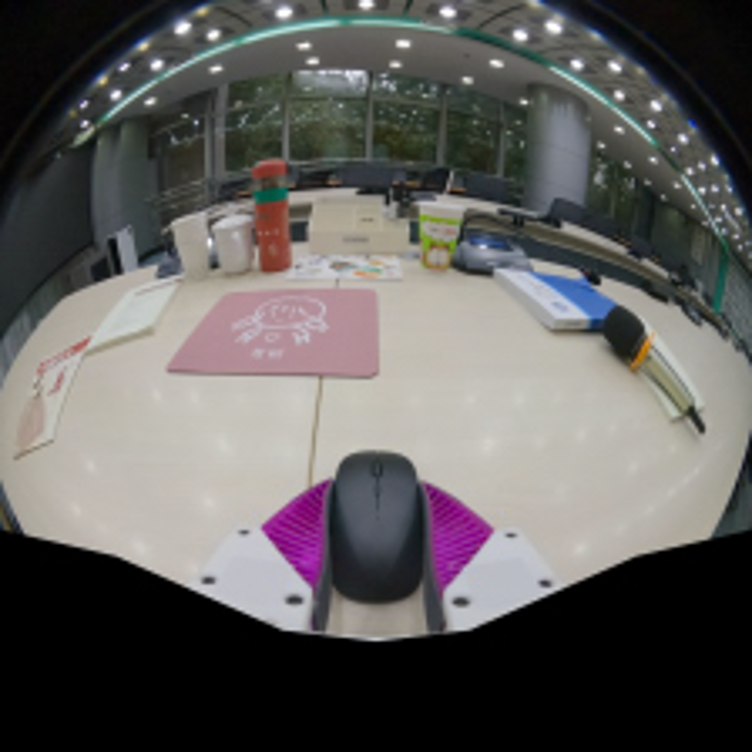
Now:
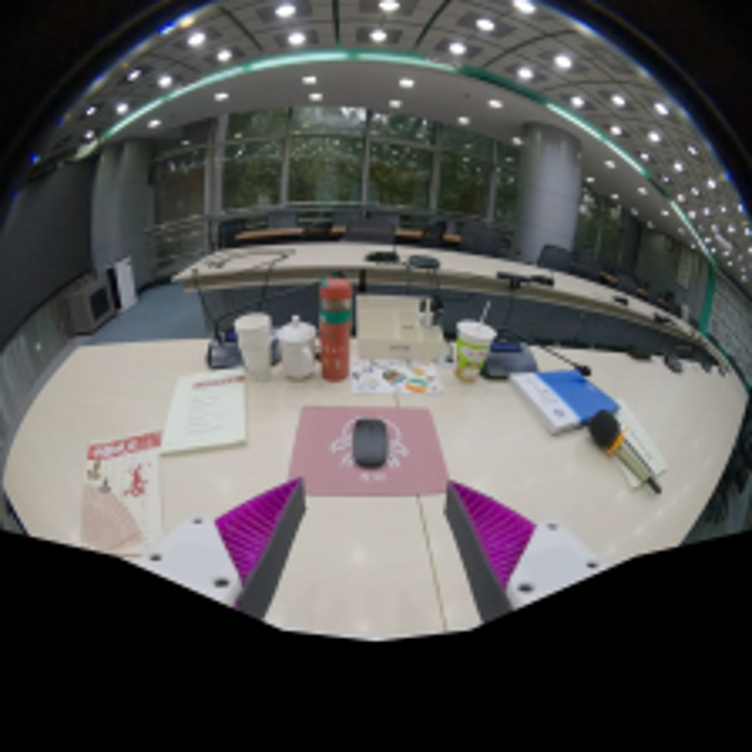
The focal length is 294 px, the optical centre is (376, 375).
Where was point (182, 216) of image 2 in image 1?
[183, 183]
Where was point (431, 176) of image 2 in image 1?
[438, 134]
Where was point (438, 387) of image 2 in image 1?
[395, 274]
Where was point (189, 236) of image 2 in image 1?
[192, 201]
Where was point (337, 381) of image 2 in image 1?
[275, 271]
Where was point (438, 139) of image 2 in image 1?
[443, 98]
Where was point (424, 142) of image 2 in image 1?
[430, 102]
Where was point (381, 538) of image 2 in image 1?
[244, 430]
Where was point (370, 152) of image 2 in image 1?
[376, 114]
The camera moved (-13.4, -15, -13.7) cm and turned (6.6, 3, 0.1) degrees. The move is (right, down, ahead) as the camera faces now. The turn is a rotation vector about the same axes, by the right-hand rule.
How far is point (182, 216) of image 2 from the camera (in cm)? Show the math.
Match in image 1: (183, 183)
Lens distortion: too large to triangulate
Depth by eye ≈ 360.8 cm
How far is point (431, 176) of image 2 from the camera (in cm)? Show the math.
Match in image 1: (438, 134)
Lens distortion: too large to triangulate
Depth by eye ≈ 427.6 cm
